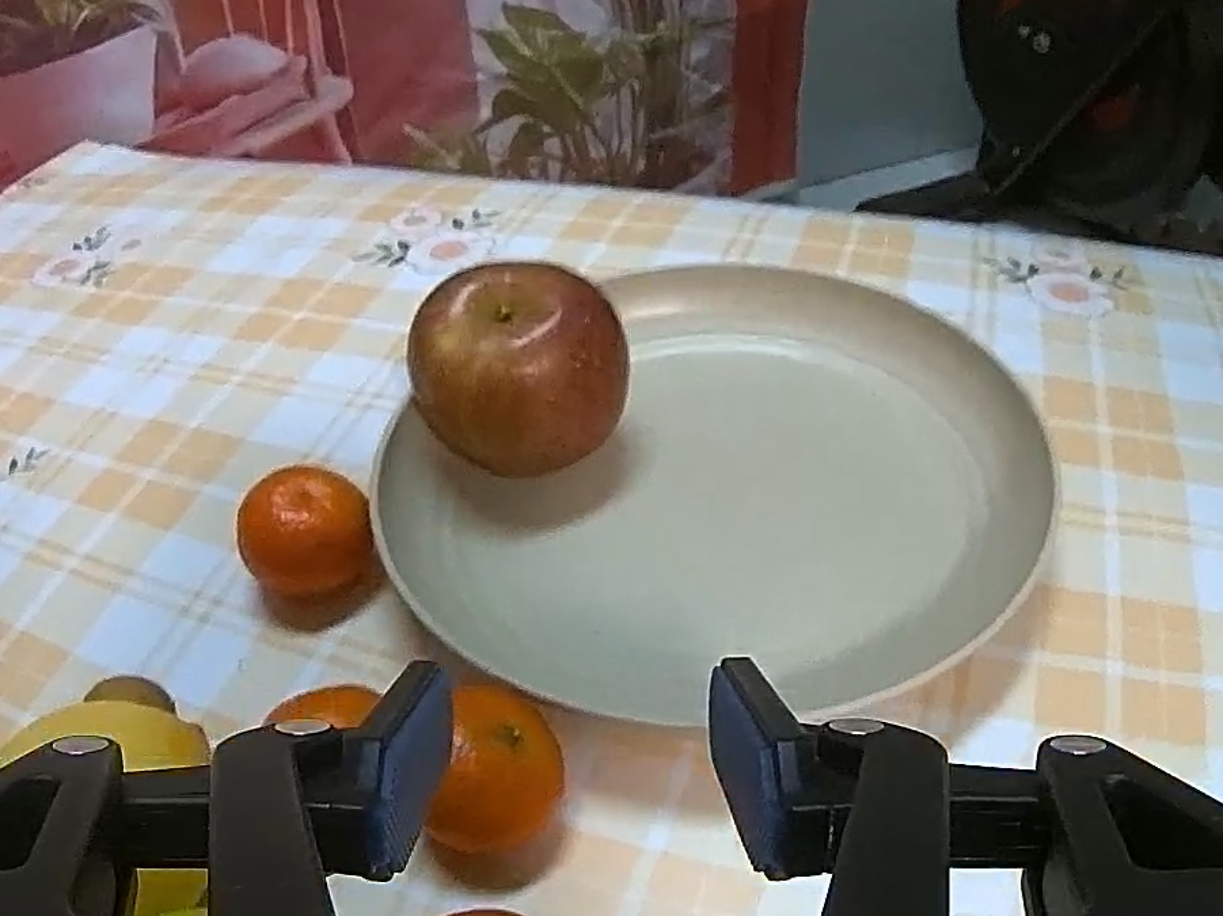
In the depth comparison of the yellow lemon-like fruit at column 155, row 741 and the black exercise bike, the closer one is the yellow lemon-like fruit.
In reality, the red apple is 6.3 cm wide.
